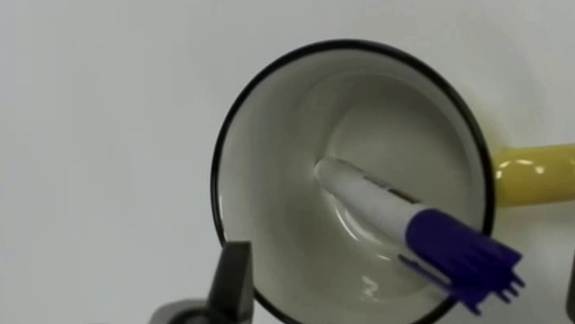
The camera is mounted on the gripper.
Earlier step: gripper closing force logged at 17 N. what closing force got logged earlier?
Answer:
17 N
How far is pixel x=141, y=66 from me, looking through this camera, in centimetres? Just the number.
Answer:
33.2
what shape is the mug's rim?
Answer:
The rim is round, close to a circle.
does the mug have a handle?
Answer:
Yes, it does.
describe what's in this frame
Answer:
A mug with a dark rim and a yellow handle sits on a white surface with a purple-capped marker leaning inside it, and dark gripper parts show at the edges.
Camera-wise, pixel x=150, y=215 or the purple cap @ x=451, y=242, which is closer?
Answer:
purple cap @ x=451, y=242
